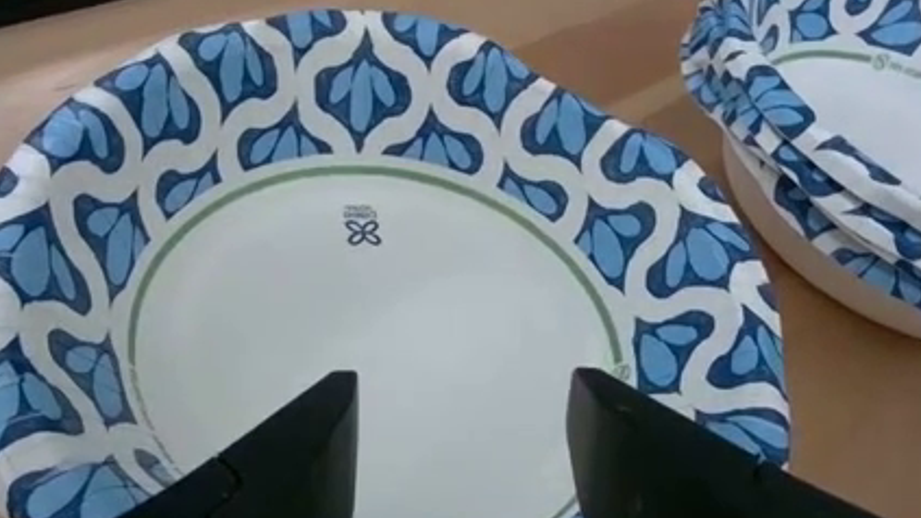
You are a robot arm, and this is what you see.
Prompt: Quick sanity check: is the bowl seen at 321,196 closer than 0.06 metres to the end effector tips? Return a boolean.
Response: false

